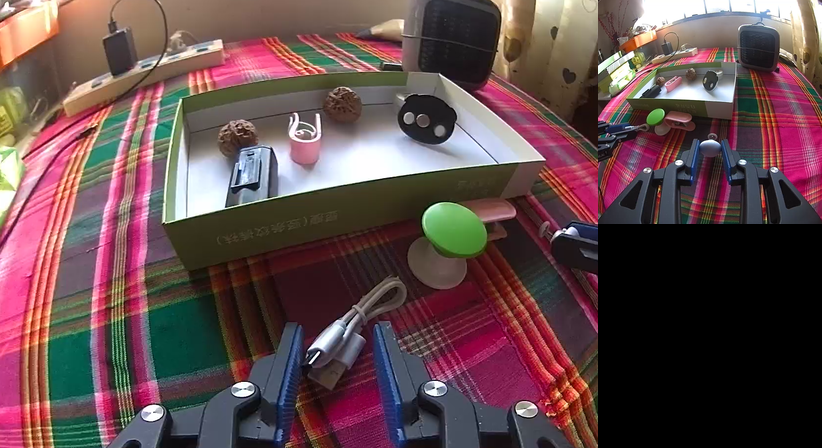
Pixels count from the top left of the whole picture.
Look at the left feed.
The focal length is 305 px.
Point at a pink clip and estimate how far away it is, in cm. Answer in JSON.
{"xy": [305, 140], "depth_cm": 18.7}
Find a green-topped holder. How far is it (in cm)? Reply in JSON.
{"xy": [454, 230], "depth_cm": 13.4}
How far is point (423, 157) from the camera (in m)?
0.216
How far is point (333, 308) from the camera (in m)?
0.140
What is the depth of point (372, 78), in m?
0.239
